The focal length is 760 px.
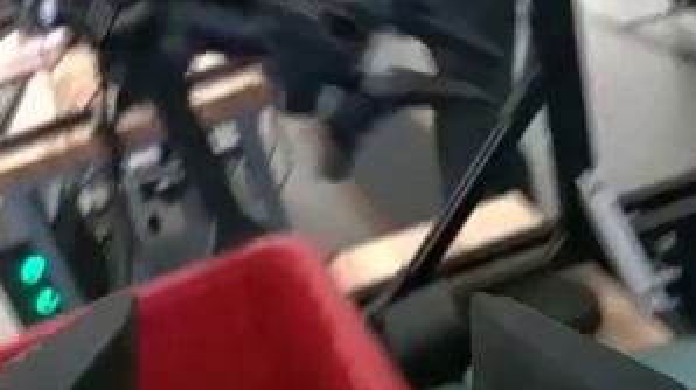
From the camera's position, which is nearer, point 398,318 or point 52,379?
point 52,379

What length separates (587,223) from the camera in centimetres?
85.8

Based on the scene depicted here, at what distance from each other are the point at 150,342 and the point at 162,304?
0.04 metres

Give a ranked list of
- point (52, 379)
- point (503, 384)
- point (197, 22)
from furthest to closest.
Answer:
point (197, 22) → point (503, 384) → point (52, 379)

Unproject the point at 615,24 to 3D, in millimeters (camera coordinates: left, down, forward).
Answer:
(-1255, -813, 3799)

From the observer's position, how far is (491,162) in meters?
0.80

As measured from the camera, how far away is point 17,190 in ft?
5.87

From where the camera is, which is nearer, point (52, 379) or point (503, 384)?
point (52, 379)

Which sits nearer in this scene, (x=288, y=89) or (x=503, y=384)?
(x=503, y=384)

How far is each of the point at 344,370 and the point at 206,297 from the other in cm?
17.1

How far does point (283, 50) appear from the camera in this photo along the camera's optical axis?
764 millimetres

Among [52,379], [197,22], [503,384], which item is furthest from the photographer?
[197,22]

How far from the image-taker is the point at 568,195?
853 mm

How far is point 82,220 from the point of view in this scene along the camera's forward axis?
2.49 meters

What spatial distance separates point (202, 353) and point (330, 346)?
0.16 metres

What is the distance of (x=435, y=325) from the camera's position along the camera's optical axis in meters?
0.84

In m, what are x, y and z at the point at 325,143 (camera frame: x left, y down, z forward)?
(0.026, -0.054, 0.804)

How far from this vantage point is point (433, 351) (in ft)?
2.65

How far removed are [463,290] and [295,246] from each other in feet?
0.99

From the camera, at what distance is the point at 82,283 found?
7.215 ft

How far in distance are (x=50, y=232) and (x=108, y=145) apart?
36.3 centimetres

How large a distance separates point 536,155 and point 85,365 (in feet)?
2.72

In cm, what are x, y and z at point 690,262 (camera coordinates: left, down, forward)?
(-38.6, 7.8, 92.0)
